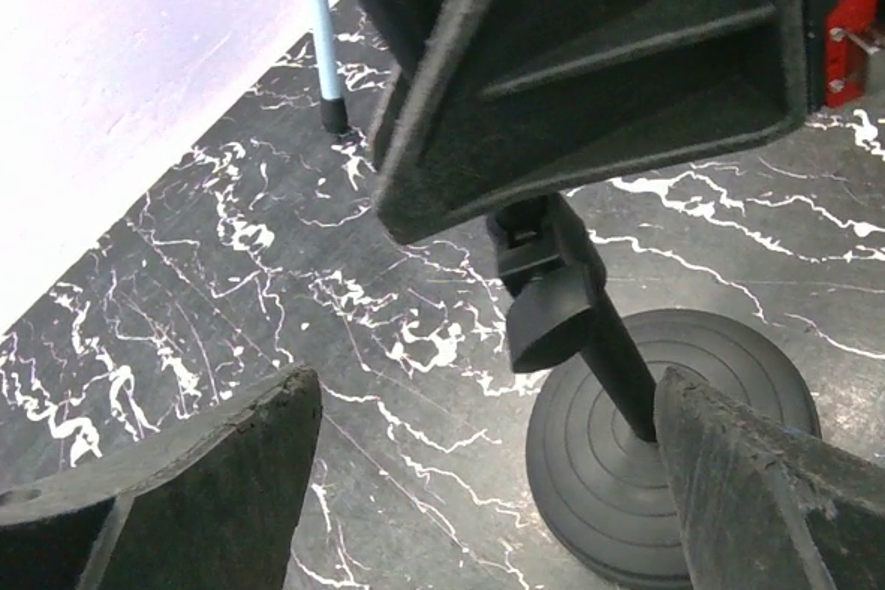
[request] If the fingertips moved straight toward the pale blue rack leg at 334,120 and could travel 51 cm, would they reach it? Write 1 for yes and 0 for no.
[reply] 1
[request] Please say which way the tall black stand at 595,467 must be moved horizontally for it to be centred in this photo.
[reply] left
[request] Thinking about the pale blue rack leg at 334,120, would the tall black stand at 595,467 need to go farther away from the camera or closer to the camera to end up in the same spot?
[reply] farther
